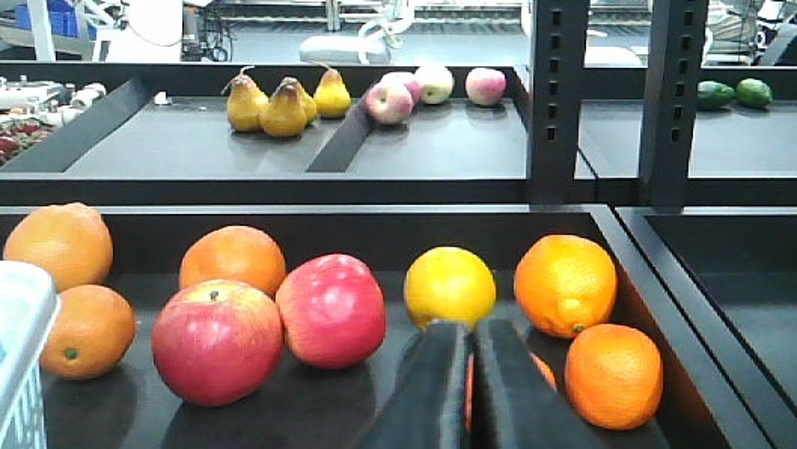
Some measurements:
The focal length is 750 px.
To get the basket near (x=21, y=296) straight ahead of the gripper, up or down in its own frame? down
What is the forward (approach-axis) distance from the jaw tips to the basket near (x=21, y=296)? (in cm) 30.7
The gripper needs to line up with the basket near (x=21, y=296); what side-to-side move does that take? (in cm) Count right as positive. -26.3
